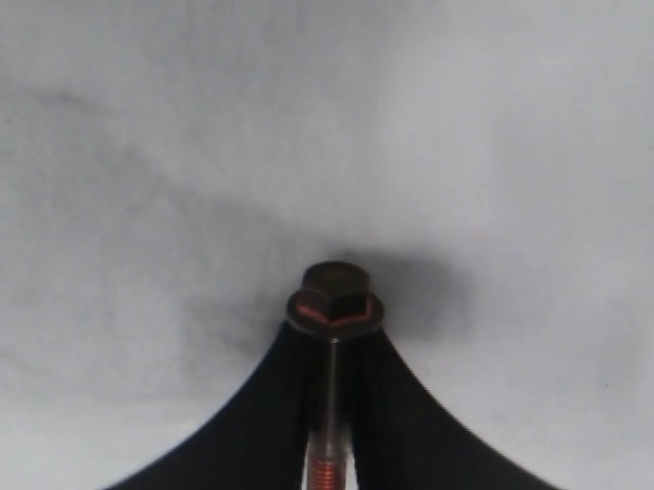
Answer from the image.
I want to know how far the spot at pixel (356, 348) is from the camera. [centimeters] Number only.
10.0
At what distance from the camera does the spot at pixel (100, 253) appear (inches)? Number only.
3.9
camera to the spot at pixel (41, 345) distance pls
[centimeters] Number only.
10.3
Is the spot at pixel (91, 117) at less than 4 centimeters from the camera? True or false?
False.
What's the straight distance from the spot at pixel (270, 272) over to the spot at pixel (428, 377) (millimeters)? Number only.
44
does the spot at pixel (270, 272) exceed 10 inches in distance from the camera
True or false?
False.
